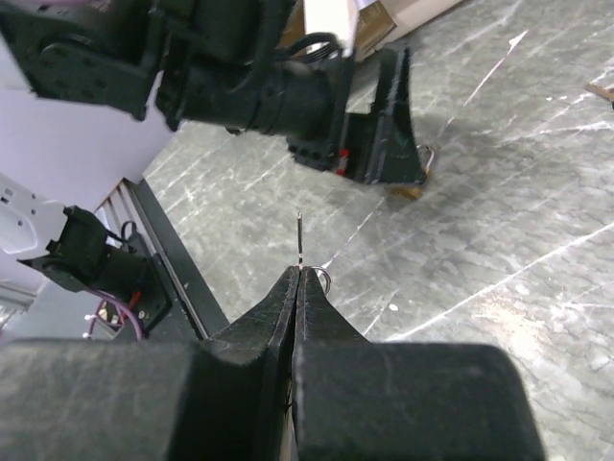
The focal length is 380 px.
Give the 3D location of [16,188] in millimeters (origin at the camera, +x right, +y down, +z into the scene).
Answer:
(-315, -42, 396)

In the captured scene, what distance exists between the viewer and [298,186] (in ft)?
1.499

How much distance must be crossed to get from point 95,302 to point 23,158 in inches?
11.47

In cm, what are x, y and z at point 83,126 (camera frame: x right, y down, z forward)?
(-41.6, -18.5, 67.6)

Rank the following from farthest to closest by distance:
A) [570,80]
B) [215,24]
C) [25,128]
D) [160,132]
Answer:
[160,132]
[25,128]
[570,80]
[215,24]

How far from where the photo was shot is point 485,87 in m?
0.370

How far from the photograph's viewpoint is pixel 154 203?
2.130ft

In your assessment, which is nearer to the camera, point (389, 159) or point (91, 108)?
point (389, 159)

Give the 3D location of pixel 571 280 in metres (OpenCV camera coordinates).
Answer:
(0.176, 0.036, 0.255)

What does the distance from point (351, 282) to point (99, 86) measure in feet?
0.815

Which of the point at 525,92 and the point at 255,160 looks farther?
the point at 255,160

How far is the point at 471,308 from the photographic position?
0.928 ft

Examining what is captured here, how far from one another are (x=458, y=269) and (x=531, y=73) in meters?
0.203

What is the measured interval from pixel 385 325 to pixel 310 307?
23.1cm

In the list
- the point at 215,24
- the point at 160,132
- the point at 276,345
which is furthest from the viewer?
the point at 160,132

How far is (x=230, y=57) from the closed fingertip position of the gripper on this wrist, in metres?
0.141

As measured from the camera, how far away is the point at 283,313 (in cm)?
9.6

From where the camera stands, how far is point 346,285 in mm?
354

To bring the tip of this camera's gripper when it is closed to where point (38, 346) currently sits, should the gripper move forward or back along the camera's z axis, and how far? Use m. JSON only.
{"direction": "back", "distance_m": 0.115}

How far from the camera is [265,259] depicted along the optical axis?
43.1 centimetres

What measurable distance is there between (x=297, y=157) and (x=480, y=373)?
30.8 cm

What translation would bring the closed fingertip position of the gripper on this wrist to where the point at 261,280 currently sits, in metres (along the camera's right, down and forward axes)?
(-0.053, 0.040, 0.270)

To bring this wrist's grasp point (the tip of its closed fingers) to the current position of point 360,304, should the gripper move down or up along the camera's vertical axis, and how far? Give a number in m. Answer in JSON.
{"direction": "down", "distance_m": 0.050}

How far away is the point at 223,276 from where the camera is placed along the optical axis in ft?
1.509

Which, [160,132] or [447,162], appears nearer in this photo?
[447,162]

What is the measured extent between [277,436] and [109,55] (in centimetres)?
22.1

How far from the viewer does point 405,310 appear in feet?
1.020
